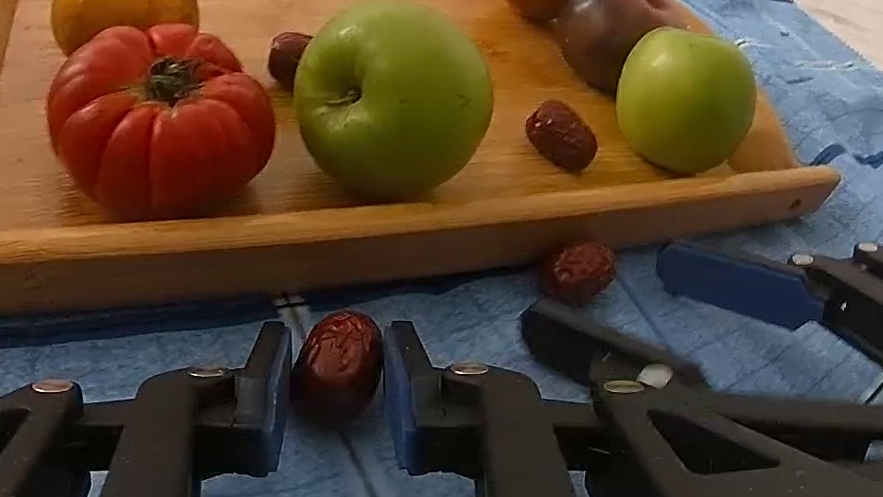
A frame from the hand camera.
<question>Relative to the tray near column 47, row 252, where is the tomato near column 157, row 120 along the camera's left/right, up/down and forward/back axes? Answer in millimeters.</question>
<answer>right: 23 millimetres, up: 33 millimetres and forward: 20 millimetres</answer>
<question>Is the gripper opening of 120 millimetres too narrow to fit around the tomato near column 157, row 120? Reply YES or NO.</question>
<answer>NO</answer>
